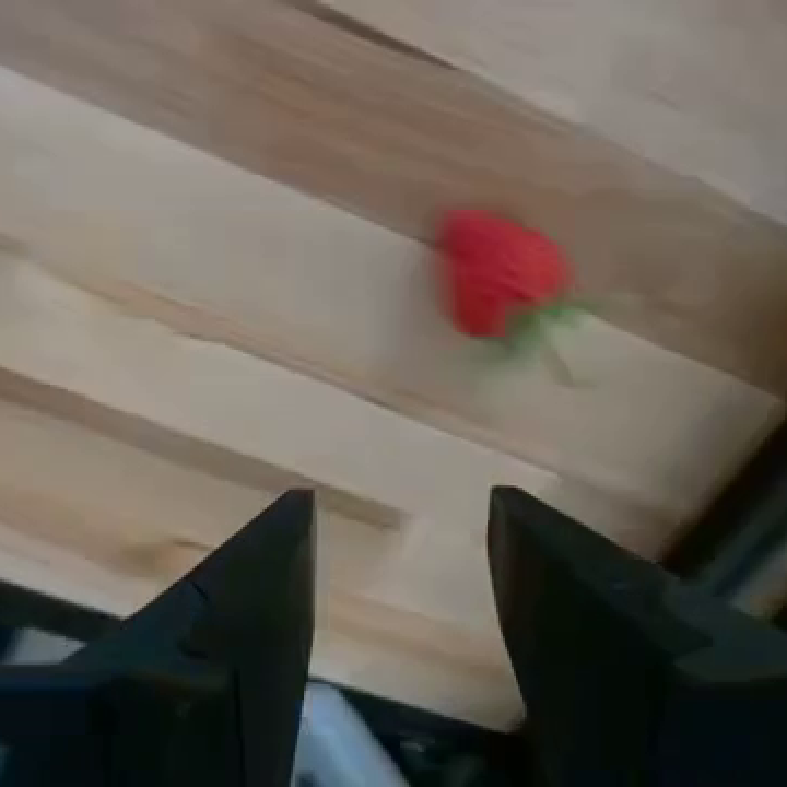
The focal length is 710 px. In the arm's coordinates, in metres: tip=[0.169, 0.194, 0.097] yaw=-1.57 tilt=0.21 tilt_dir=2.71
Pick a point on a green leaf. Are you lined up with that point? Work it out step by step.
Green leaf: pixel (530, 326)
Where the gripper would land: (414, 262)
Error right in the picture ≈ 0.035 m
Error up in the picture ≈ -0.018 m
Picture right, in the arm's axes = (cos(yaw), sin(yaw)) = (cos(-1.57), sin(-1.57)) = (0.001, -1.000)
Picture up, in the arm's axes = (-sin(yaw), cos(yaw)) = (1.000, 0.001)
Move = error right × picture right + error up × picture up = 0.035 × (0.001, -1.000) + (-0.018) × (1.000, 0.001) = (-0.018, -0.035) m
Target = tip + move = (0.169, 0.194) + (-0.018, -0.035) = (0.151, 0.159) m
Length of the move = √((-0.018)² + (-0.035)²) = 0.039 m
Lined up (within 0.02 m)? 0.039 ≥ 0.02, so no
